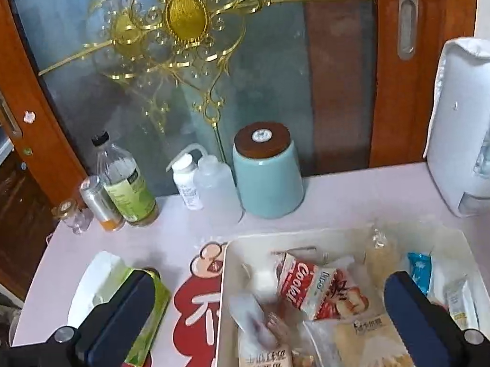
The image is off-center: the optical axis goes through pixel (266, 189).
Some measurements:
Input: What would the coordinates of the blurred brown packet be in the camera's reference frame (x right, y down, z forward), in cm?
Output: 1.3, 15.9, 31.8
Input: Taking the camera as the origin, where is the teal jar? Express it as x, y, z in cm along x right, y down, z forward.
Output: 0.3, -3.4, 43.2
